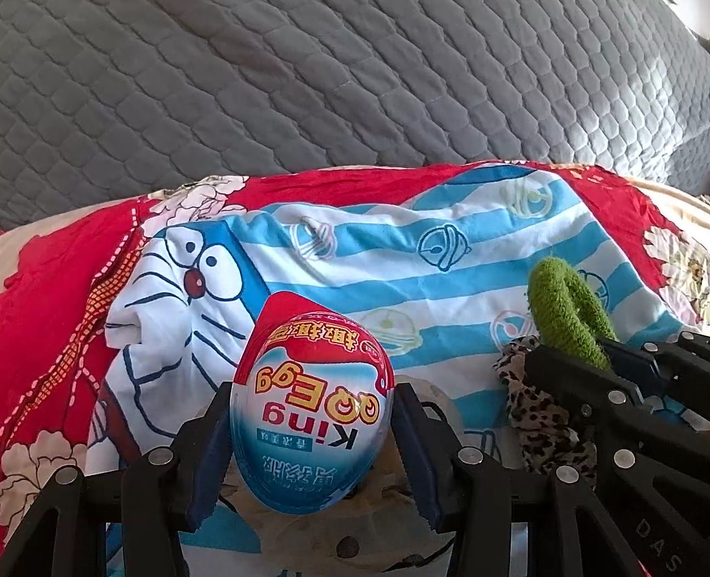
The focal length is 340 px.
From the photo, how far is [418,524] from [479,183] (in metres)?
0.212

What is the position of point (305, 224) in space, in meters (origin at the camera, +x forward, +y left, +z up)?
(0.207, 0.031, 0.040)

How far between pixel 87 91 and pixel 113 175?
0.127 meters

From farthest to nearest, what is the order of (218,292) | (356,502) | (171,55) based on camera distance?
(171,55) > (218,292) > (356,502)

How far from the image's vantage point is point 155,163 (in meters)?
0.356

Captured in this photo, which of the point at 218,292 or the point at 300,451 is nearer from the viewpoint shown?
the point at 300,451

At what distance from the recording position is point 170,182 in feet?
1.226

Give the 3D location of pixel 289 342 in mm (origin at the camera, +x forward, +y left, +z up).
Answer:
(94, 18, -15)

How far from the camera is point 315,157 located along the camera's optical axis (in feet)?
1.333

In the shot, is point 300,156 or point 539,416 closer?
point 539,416

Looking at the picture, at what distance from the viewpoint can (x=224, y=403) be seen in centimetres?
9.5

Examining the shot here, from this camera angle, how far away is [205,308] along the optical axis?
0.588ft

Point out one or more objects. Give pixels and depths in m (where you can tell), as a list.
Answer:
- red floral bedspread [17, 320]
- blue-and-white striped Doraemon cloth [434, 266]: 0.220 m
- toy egg [311, 414]: 0.083 m

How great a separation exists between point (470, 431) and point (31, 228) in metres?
0.538

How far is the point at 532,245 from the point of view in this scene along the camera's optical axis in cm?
21.2

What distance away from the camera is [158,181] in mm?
368

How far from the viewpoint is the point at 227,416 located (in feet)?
0.305

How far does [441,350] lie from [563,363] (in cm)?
7.7
